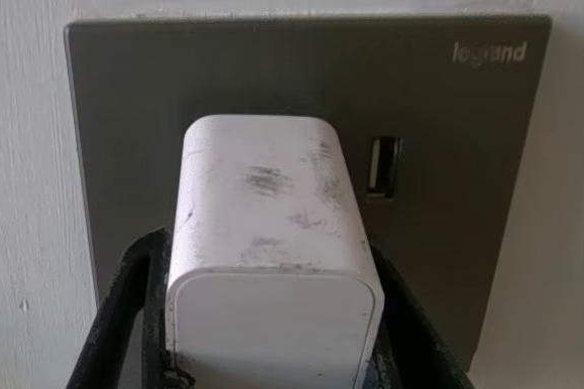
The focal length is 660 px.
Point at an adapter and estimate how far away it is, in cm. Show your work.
Position in the image: (272, 314)
Opposite edges: (165, 313), (381, 313)
Size in pixels = 381 - 165 = 216 px
Physical size ≈ 2.9 cm
Depth = focal length × physical size / size in pixels = 660 × 2.9 / 216 = 8.9 cm
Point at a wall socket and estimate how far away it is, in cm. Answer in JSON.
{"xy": [459, 163], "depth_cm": 12.3}
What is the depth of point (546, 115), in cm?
12.4
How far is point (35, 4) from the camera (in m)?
0.12
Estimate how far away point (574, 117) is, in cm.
12.4
